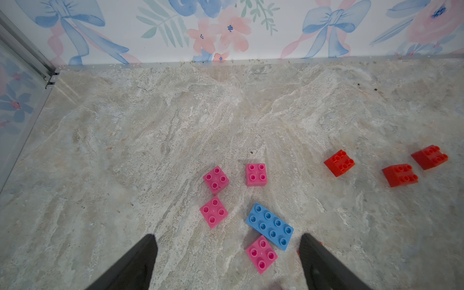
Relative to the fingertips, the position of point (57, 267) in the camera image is lower.
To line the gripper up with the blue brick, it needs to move 53 millimeters to the right.
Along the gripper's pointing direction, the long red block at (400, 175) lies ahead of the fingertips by 163 millimeters.
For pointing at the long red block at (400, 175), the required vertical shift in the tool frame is down.
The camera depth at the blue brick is 237 millimeters.
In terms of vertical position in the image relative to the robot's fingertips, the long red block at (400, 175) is further up.
